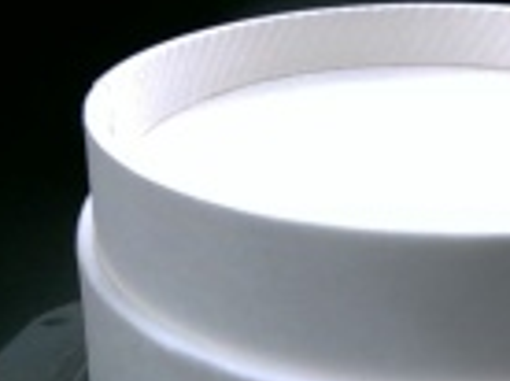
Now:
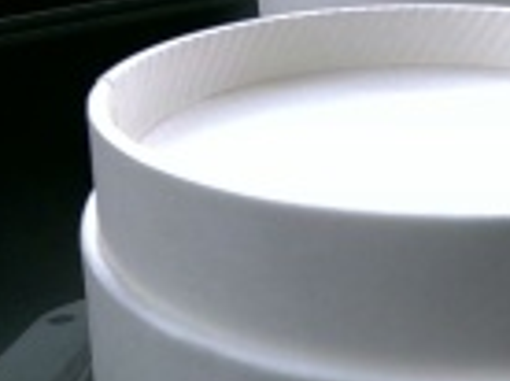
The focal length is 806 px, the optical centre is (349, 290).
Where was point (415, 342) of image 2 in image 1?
moved
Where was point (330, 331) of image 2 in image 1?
moved
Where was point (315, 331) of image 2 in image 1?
moved
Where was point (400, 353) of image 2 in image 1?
moved
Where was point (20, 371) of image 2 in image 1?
on the gripper
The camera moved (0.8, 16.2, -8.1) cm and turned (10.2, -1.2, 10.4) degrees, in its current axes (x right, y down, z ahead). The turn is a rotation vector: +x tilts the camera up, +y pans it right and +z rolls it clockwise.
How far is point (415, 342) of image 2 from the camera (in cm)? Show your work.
In image 1: it moved, so can't triangulate
Estimated depth ~ 5.5 cm
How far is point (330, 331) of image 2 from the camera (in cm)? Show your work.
In image 1: it moved, so can't triangulate
Estimated depth ~ 5.5 cm
